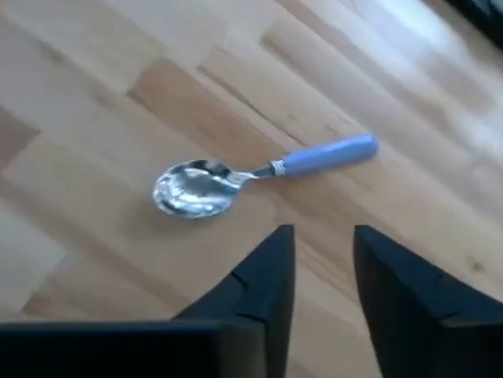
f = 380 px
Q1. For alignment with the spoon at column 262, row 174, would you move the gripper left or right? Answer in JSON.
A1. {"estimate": "left"}

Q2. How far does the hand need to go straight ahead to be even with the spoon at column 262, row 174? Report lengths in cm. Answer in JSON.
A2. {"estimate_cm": 13.6}

